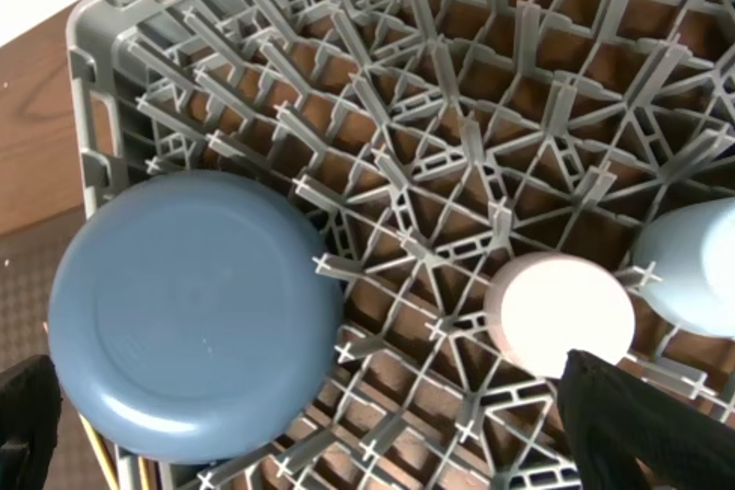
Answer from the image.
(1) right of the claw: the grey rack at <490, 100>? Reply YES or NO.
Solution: YES.
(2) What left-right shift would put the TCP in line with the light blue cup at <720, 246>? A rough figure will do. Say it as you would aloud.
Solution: Right by one hundred seventy-eight millimetres.
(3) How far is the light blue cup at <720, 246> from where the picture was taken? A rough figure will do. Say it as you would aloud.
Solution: Two hundred twelve millimetres.
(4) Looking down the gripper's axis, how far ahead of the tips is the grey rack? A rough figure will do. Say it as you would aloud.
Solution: Two hundred ninety-two millimetres.
